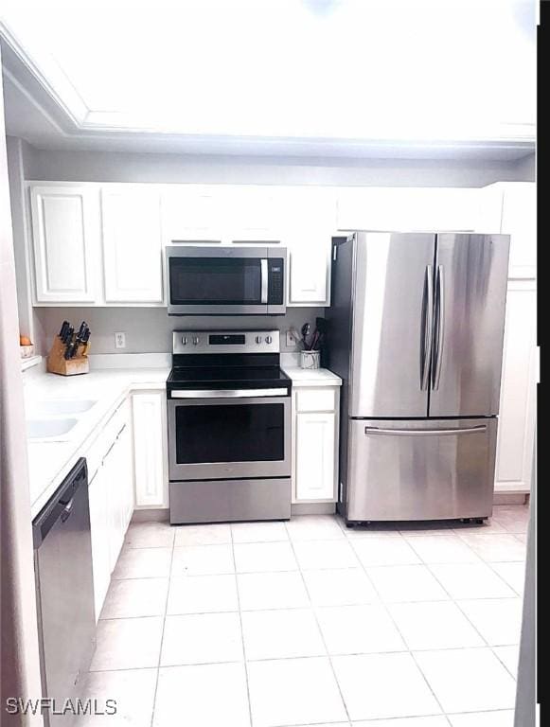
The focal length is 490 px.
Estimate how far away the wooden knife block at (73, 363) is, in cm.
313.3
